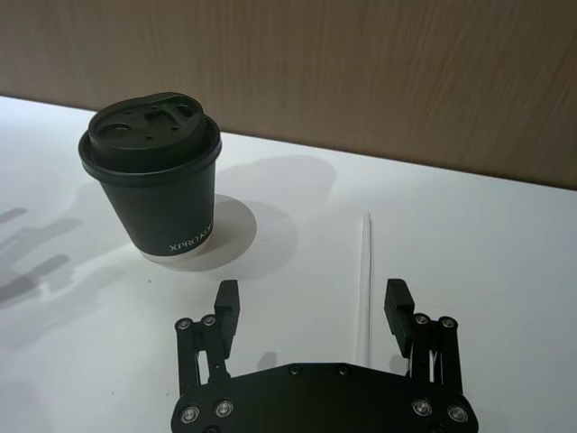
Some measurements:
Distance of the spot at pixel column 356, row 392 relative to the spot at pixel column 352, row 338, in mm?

About 138 mm, straight-line.

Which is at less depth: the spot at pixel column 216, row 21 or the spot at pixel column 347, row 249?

The spot at pixel column 347, row 249, I think.

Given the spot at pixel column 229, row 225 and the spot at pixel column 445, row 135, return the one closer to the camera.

It looks like the spot at pixel column 229, row 225 is nearer.

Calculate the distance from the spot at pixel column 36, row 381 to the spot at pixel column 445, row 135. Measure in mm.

Approximately 402 mm.

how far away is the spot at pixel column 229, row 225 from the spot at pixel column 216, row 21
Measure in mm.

207 mm

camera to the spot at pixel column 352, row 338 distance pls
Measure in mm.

I'd say 240 mm.

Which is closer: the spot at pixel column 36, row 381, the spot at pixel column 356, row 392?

The spot at pixel column 356, row 392 sits closer.

